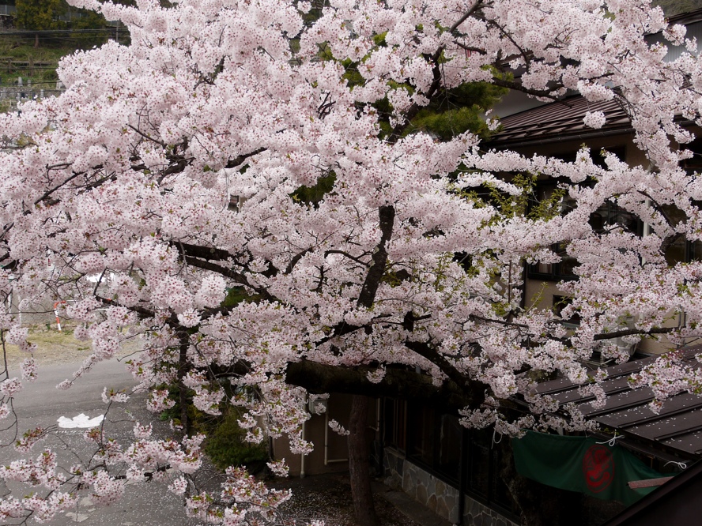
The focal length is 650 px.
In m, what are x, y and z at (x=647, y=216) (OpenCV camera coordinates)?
(2.96, -0.47, 6.45)

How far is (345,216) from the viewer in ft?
18.9

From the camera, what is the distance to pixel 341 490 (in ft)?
35.5

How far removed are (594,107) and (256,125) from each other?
20.5 feet

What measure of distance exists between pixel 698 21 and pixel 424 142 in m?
7.40

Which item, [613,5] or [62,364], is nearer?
[613,5]

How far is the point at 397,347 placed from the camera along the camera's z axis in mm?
6147

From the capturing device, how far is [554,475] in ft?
20.6

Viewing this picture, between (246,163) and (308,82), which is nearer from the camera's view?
(308,82)

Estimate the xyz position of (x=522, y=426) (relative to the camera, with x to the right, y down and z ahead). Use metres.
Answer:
(1.75, 1.67, 6.61)

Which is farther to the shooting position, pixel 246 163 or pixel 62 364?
pixel 62 364

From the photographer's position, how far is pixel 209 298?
13.4 ft

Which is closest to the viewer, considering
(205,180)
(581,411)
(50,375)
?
(205,180)

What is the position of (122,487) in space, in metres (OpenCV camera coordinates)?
(-1.74, 1.72, 4.94)

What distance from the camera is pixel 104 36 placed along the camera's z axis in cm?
3410

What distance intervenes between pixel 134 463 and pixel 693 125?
6412mm

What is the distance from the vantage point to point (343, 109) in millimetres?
4725

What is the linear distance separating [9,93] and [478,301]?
33.7m

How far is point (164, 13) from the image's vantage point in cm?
586

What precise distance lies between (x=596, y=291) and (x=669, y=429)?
1615mm

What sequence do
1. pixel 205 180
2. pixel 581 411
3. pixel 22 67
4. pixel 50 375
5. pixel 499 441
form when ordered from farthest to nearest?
pixel 22 67
pixel 50 375
pixel 499 441
pixel 581 411
pixel 205 180

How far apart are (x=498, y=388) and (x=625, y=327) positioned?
274 centimetres

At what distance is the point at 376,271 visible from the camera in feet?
17.7
